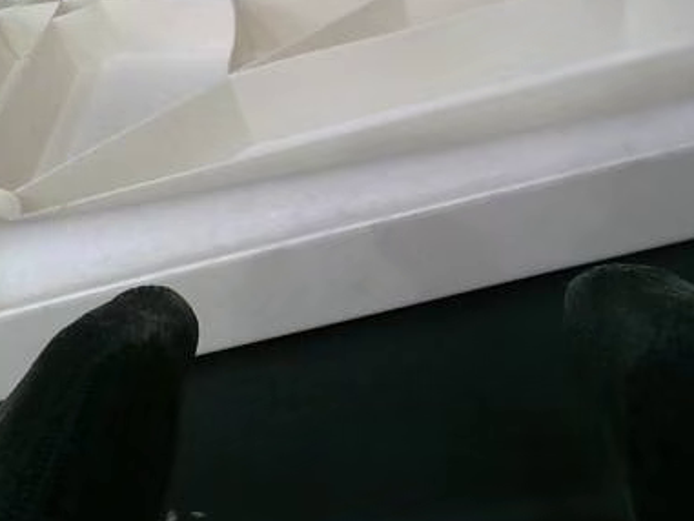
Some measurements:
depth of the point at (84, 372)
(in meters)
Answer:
0.073 meters.
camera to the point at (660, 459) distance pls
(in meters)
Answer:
0.080 meters.
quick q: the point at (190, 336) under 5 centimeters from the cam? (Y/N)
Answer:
N.
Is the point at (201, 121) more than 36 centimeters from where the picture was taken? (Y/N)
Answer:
N.
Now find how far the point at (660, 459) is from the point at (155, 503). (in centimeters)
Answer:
5.4 centimeters.
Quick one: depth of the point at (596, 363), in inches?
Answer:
3.7 inches.
